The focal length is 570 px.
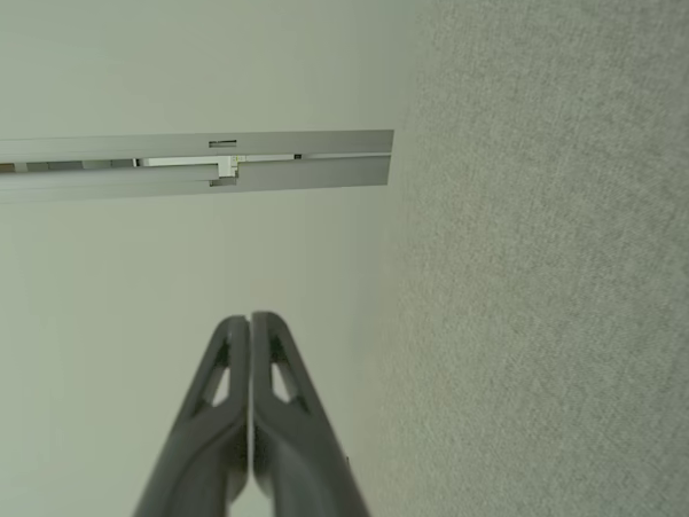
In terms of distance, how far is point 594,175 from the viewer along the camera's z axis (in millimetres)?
209

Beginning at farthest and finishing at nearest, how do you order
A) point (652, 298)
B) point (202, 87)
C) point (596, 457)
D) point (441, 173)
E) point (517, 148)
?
1. point (202, 87)
2. point (441, 173)
3. point (517, 148)
4. point (596, 457)
5. point (652, 298)

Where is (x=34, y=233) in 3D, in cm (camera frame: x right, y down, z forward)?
(-41.3, -3.6, 70.4)

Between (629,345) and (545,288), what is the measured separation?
0.046m

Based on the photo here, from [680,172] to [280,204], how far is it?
62.2cm

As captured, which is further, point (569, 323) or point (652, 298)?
point (569, 323)

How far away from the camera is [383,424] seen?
1.458 feet

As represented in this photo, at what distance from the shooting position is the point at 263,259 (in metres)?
0.806

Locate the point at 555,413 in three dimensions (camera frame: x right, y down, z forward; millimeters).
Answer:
(79, 59, 229)

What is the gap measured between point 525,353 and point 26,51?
627 millimetres

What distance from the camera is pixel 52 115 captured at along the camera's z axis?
0.643m

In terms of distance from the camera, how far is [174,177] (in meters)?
0.719

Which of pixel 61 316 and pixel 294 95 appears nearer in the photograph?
pixel 294 95

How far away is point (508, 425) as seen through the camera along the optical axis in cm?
26.0

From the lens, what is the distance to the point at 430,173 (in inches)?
13.64

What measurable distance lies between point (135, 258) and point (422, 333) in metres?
0.526

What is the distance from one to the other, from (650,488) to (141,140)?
2.112ft

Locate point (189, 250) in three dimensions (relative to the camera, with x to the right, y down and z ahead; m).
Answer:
(-0.214, -0.011, 0.772)

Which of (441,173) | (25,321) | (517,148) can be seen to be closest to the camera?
(517,148)

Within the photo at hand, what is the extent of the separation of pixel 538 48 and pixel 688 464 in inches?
6.10

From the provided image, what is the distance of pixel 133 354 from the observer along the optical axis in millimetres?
836

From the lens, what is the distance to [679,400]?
0.178 metres

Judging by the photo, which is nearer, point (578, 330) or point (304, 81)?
point (578, 330)
